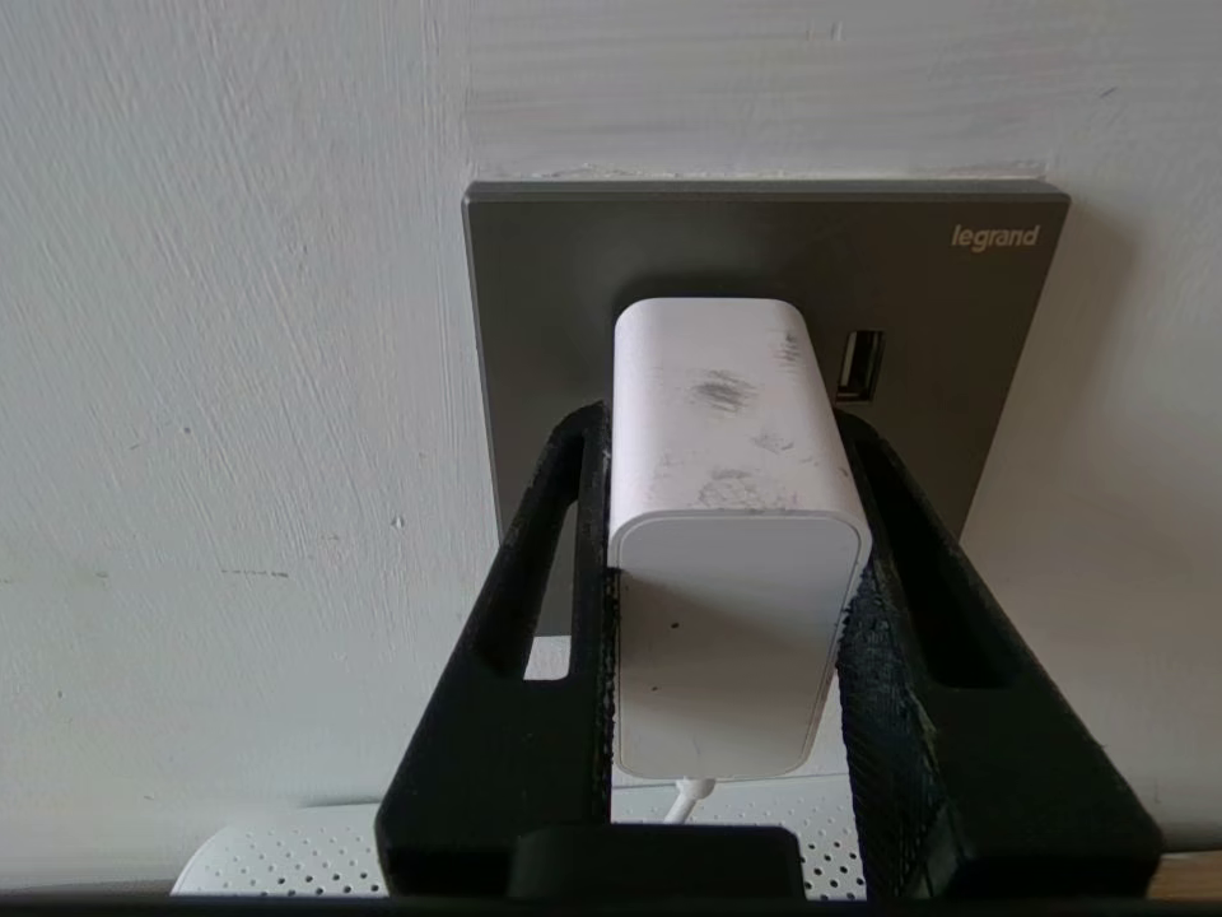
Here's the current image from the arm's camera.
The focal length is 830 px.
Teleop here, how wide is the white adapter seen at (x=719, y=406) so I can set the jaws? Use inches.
I'd estimate 1.2 inches.
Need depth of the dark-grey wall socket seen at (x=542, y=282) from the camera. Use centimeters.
About 12.2 centimeters from the camera.
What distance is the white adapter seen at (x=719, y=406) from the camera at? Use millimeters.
Its depth is about 106 millimeters.
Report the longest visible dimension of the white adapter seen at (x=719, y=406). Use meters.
I make the white adapter seen at (x=719, y=406) about 0.073 meters.
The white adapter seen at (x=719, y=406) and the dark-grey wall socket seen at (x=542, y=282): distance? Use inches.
1.4 inches or so.
